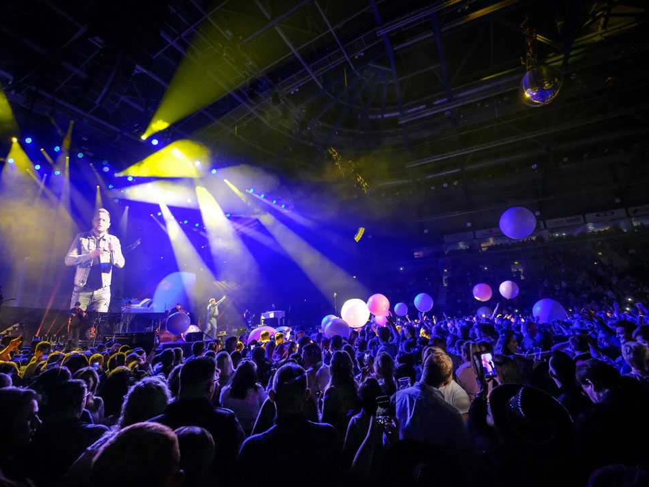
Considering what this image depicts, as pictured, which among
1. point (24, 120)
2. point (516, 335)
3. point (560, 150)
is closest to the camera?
point (516, 335)

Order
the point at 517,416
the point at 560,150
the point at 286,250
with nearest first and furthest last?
the point at 517,416
the point at 560,150
the point at 286,250

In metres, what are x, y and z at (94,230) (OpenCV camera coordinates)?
(-6.48, -0.35, 8.60)

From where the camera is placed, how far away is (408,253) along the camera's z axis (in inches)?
693

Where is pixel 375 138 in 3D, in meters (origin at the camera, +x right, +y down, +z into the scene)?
(2.03, -4.09, 11.25)

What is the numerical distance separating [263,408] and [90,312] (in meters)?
7.72

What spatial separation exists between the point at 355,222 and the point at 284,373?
1585 cm

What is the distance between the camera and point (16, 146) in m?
8.15

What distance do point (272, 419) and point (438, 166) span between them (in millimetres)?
14058

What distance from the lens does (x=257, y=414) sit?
9.16 ft

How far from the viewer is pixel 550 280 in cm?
1409

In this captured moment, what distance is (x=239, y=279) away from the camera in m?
17.6

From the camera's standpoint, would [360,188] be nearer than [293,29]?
No

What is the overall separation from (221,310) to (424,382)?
15412mm

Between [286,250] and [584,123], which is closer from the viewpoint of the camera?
[584,123]

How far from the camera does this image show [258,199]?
1464 centimetres

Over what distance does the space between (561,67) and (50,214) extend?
1556 centimetres

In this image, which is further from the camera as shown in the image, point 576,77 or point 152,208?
point 152,208

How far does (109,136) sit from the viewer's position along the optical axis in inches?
316

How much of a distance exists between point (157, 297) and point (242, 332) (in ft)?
17.7

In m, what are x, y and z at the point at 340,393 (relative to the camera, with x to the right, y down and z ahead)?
(0.14, 1.27, 2.46)

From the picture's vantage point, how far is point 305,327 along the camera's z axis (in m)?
16.7

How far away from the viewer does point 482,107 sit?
30.1ft
